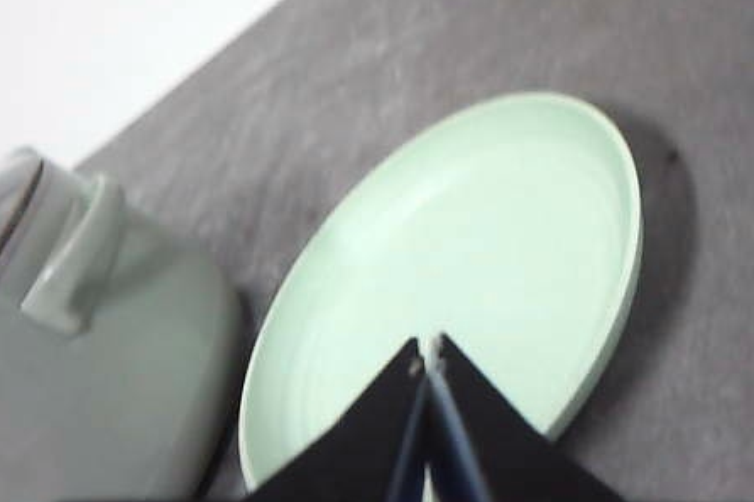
[INFO] measured depth of the plate at (535, 229) (cm): 30.9
[INFO] the plate at (535, 229) left-right relation to gripper: right
